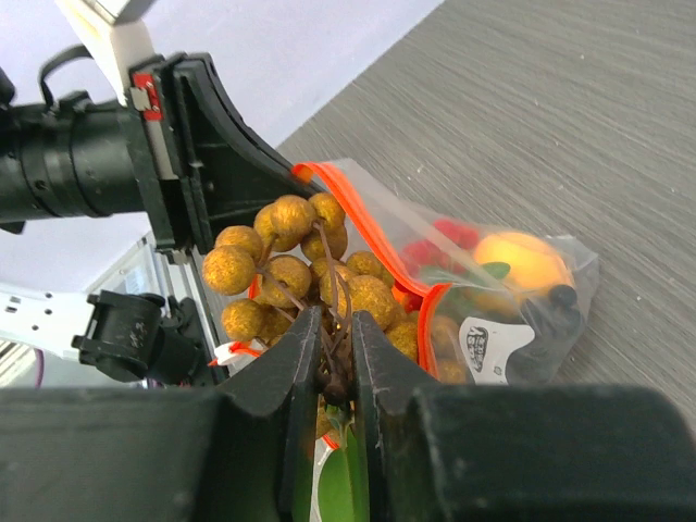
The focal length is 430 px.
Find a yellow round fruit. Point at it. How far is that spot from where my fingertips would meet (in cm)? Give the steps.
Where the fingertips would meet: at (335, 317), depth ~ 14.9 cm
Yellow round fruit: at (228, 265), depth ~ 17.2 cm
Ahead = object depth - fingertip depth = 17.2 - 14.9 = 2.3 cm
Right of the fingertips ~ -4.3 cm
Down from the fingertips ~ -1.8 cm
Distance = sqrt(ahead**2 + right**2 + down**2) = sqrt(2.3**2 + (-4.3)**2 + (-1.8)**2) = 5.2 cm
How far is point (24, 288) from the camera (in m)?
0.42
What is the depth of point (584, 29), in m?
0.49
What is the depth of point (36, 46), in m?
0.52
